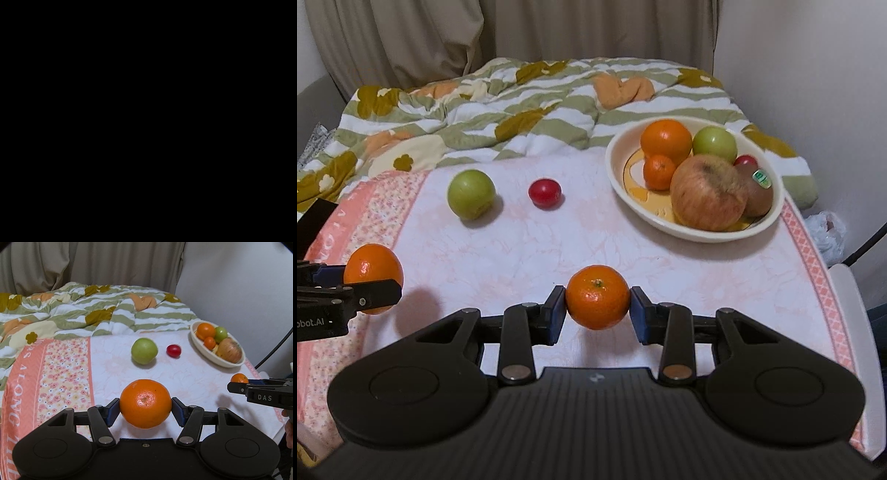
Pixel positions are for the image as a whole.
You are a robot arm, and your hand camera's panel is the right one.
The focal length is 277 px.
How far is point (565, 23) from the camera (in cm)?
105.9
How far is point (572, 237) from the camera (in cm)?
26.4
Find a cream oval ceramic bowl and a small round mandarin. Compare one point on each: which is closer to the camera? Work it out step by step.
Cream oval ceramic bowl: pixel (699, 231), depth ≈ 21.6 cm
Small round mandarin: pixel (598, 296), depth ≈ 12.7 cm
Comparison: 12.7 < 21.6
Closer to the camera: small round mandarin
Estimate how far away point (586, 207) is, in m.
0.286
